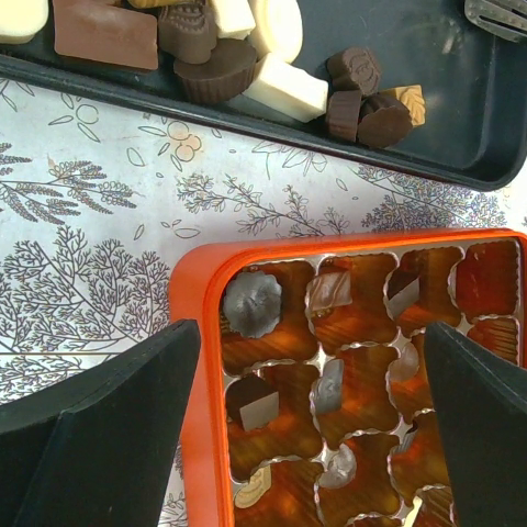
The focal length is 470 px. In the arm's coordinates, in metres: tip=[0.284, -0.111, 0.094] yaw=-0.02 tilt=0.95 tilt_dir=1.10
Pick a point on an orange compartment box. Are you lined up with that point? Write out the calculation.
Orange compartment box: at (288, 458)
Where the gripper would land, going straight down: (234, 304)
Error right in the picture ≈ 0.017 m
Error up in the picture ≈ -0.067 m
Picture right, in the arm's axes = (cos(yaw), sin(yaw)) = (cos(-0.02), sin(-0.02)) = (1.000, -0.020)
Picture up, in the arm's axes = (-sin(yaw), cos(yaw)) = (0.020, 1.000)
Move = error right · picture right + error up · picture up = 0.017 · (1.000, -0.020) + (-0.067) · (0.020, 1.000) = (0.016, -0.067) m
Goal = tip + move = (0.284, -0.111) + (0.016, -0.067) = (0.300, -0.178) m
Distance to move = √(0.016² + (-0.067)²) = 0.069 m
Lined up (within 0.02 m)? 0.069 ≥ 0.02, so no
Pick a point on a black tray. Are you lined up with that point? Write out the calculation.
Black tray: at (472, 70)
Where the gripper would land, going straight down: (234, 304)
Error right in the picture ≈ 0.165 m
Error up in the picture ≈ 0.135 m
Picture right, in the arm's axes = (cos(yaw), sin(yaw)) = (cos(-0.02), sin(-0.02)) = (1.000, -0.020)
Picture up, in the arm's axes = (-sin(yaw), cos(yaw)) = (0.020, 1.000)
Move = error right · picture right + error up · picture up = 0.165 · (1.000, -0.020) + 0.135 · (0.020, 1.000) = (0.168, 0.132) m
Goal = tip + move = (0.284, -0.111) + (0.168, 0.132) = (0.452, 0.021) m
Distance to move = √(0.168² + 0.132²) = 0.214 m
Lined up (within 0.02 m)? 0.214 ≥ 0.02, so no
